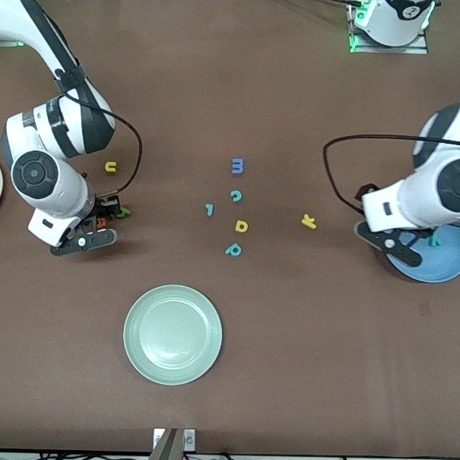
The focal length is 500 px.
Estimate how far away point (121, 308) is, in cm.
104.6
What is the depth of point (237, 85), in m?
1.22
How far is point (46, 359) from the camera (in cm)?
101.5
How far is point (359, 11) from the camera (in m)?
1.27
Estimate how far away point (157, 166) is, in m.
1.16
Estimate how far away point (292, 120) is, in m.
1.20
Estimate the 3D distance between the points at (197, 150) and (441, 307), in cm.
63.1
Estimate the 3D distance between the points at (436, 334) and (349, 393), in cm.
22.4
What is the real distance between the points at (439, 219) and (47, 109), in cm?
60.3
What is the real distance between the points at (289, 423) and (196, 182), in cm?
54.4
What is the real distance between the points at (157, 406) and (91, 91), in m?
0.62
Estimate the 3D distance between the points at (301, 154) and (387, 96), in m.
0.27
